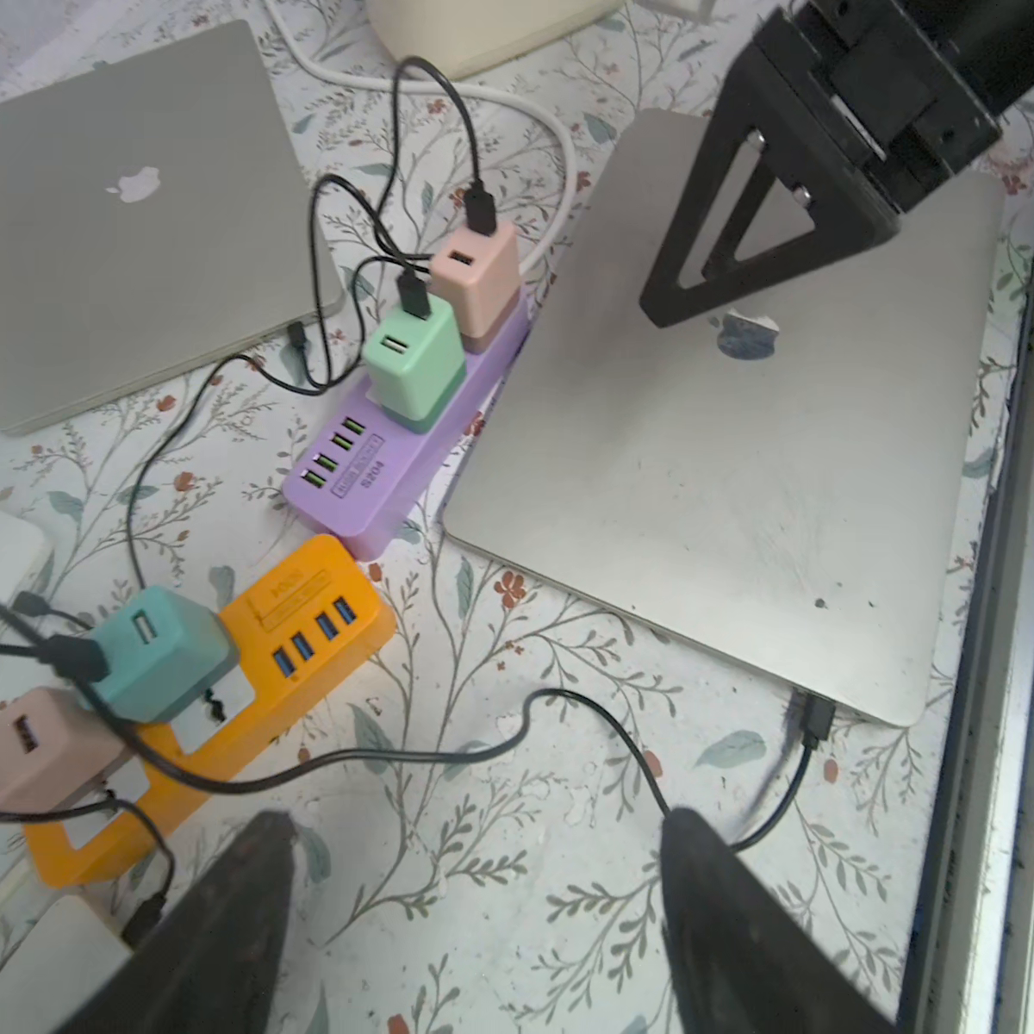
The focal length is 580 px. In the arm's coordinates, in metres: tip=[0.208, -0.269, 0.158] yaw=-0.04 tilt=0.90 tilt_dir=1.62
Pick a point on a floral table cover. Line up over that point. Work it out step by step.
Floral table cover: at (476, 895)
Going straight down, the gripper lands at: (538, 810)
Gap right in the picture ≈ -0.025 m
Gap up in the picture ≈ -0.028 m
Picture right, in the arm's axes = (cos(yaw), sin(yaw)) = (cos(-0.04), sin(-0.04)) = (0.999, -0.040)
Picture up, in the arm's axes = (-sin(yaw), cos(yaw)) = (0.040, 0.999)
Move = gap right × picture right + gap up × picture up = -0.025 × (0.999, -0.040) + (-0.028) × (0.040, 0.999) = (-0.026, -0.027) m
Target = tip + move = (0.208, -0.269) + (-0.026, -0.027) = (0.182, -0.296) m
Length of the move = √((-0.026)² + (-0.027)²) = 0.037 m
Lined up already (within 0.02 m)? 0.037 ≥ 0.02, so no
